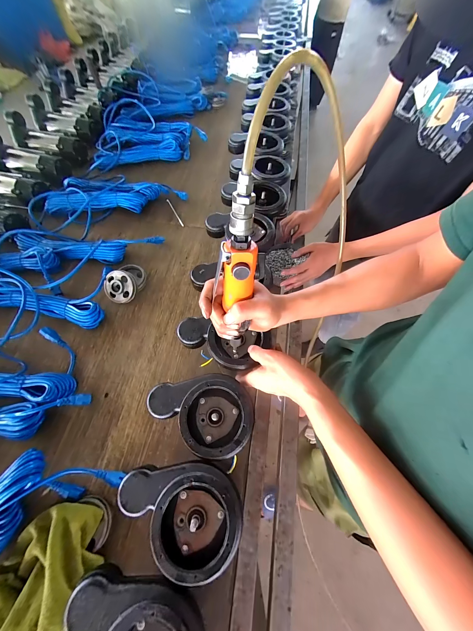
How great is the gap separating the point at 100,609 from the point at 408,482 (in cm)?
37.9

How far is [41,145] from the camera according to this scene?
35.53 inches

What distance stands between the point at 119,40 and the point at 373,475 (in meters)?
2.266

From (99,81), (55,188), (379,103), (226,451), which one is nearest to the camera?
(226,451)

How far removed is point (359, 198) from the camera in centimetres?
67.3

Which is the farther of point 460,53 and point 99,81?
point 99,81

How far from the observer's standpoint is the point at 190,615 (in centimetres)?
25.9

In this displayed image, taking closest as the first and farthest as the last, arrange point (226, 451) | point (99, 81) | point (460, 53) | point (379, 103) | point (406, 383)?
point (406, 383), point (226, 451), point (460, 53), point (379, 103), point (99, 81)

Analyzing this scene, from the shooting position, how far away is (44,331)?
569 mm

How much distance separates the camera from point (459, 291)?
0.236 metres

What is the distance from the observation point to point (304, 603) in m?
1.044

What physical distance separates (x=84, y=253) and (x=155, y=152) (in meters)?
0.581

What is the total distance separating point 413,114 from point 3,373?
110.8 centimetres

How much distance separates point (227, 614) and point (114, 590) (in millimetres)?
251

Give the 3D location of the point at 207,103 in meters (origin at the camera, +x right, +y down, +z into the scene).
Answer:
(-0.153, -1.125, 1.186)

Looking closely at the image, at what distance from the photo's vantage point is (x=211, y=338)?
0.398 metres

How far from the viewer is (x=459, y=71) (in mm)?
401

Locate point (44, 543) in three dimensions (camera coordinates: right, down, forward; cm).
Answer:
(-33.5, 39.6, 38.9)

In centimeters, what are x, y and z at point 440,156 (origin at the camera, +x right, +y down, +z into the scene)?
(42.4, -33.1, 46.4)

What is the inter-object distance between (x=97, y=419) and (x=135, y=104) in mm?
1359

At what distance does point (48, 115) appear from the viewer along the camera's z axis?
0.985 metres

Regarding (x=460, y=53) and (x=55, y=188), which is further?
(x=55, y=188)

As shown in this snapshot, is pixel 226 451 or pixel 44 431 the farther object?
pixel 44 431
